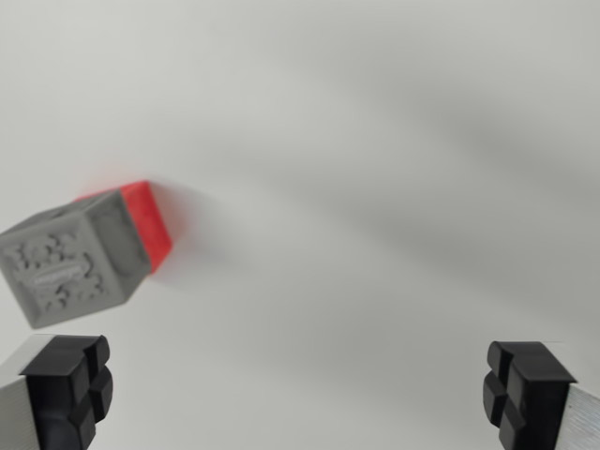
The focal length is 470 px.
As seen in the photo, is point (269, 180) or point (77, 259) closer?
point (77, 259)

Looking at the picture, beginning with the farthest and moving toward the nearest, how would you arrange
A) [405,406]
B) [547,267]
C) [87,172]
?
[405,406]
[547,267]
[87,172]

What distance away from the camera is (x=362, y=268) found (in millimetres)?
364

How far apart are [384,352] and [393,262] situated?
0.251 feet

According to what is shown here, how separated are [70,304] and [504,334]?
31.4 cm

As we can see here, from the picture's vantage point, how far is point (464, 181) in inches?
13.66

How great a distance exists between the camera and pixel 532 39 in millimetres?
322

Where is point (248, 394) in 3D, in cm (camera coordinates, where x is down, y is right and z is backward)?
(13.8, -4.8, -39.3)

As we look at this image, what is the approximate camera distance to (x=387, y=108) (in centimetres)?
33.2

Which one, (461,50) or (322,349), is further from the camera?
(322,349)

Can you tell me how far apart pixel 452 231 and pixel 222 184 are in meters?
0.174

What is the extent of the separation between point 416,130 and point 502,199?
0.083m

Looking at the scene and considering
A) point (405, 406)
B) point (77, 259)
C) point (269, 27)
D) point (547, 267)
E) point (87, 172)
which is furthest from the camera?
point (405, 406)

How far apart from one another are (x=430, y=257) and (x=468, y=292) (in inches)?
1.69

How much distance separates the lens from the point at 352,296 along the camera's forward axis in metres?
0.370

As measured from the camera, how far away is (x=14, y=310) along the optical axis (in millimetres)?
368

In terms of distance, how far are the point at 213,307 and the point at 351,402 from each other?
141 millimetres

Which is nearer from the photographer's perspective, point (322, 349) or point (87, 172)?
point (87, 172)

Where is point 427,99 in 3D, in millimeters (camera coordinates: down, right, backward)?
(-88, 83, -331)

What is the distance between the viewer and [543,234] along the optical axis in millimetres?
359

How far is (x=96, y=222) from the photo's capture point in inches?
9.81

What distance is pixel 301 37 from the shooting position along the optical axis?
0.318 meters

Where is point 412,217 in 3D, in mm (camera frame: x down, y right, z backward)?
(-6, 78, -354)
